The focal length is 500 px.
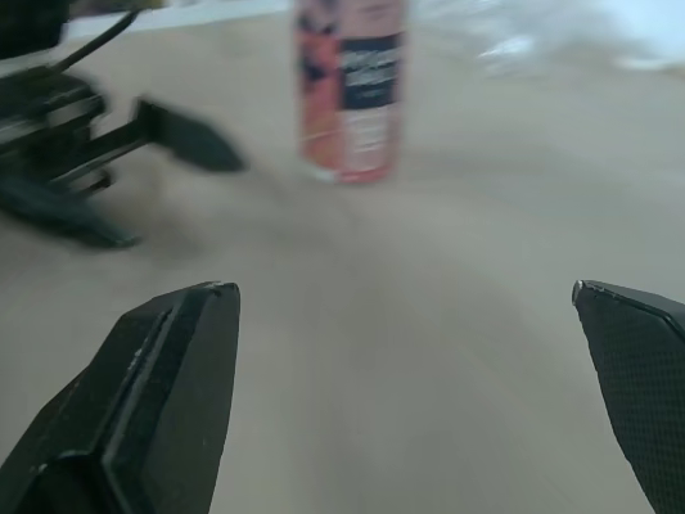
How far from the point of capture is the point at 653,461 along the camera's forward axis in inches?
2.94

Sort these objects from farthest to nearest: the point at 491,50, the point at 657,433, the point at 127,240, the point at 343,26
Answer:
1. the point at 491,50
2. the point at 343,26
3. the point at 127,240
4. the point at 657,433

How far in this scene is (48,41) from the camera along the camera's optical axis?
0.722 feet

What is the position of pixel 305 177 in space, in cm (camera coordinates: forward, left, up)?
(33.0, 2.4, 5.1)

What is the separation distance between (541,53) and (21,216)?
17.84 inches

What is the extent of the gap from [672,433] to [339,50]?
0.250 m

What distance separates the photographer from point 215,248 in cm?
27.1

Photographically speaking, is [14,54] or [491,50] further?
[491,50]

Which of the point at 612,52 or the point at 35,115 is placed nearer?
the point at 35,115

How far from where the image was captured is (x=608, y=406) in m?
0.089

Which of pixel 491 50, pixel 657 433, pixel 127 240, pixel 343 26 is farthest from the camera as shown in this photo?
pixel 491 50

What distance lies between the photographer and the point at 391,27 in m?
0.272

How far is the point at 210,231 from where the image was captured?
283mm

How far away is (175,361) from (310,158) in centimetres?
27.2

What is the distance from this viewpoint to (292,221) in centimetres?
29.1

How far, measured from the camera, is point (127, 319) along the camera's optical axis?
73 millimetres

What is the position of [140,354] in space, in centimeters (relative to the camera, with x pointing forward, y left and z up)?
(6.6, 2.6, -1.2)

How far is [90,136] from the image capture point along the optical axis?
9.78 inches

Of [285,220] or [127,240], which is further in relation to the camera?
[285,220]

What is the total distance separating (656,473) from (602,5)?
63.2 centimetres

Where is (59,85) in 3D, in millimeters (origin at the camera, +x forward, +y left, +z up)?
(234, 129, 79)

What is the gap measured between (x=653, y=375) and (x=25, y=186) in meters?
0.226

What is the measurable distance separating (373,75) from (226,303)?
22.4cm
